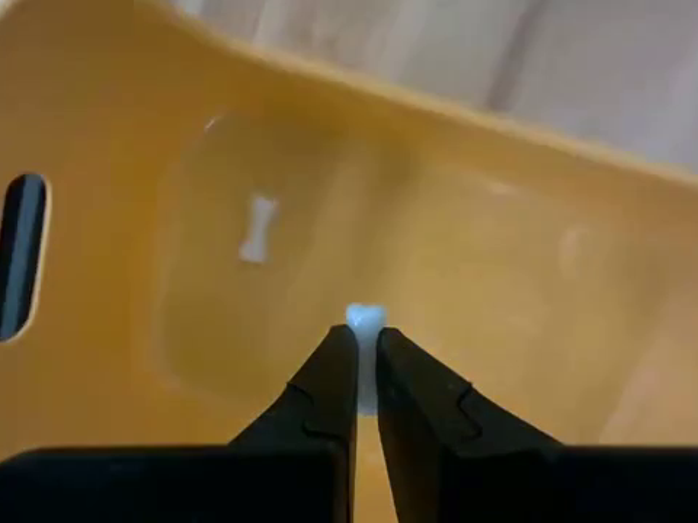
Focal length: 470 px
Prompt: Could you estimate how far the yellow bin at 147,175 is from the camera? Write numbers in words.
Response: fifteen centimetres

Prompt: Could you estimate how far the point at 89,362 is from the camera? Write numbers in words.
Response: fifteen centimetres

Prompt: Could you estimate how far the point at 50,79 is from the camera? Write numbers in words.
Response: ten centimetres

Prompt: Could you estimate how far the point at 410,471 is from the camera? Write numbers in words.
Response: seven centimetres

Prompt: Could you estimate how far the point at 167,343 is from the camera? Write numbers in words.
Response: eighteen centimetres

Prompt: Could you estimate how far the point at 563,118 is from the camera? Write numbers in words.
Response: fifteen centimetres

